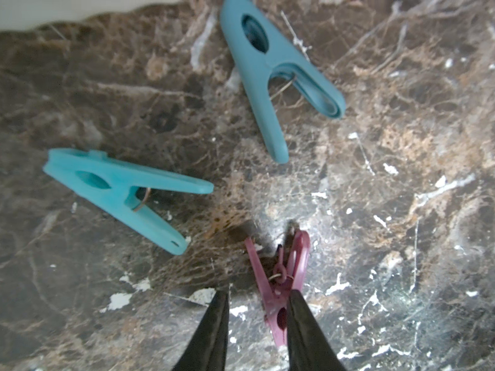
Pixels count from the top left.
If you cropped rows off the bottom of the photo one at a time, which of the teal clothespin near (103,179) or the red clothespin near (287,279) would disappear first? the red clothespin
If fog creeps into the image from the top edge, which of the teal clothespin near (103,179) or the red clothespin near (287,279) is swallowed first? the teal clothespin
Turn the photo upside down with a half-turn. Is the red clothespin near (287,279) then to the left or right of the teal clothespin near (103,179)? left
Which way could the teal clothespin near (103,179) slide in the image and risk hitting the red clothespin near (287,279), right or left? right
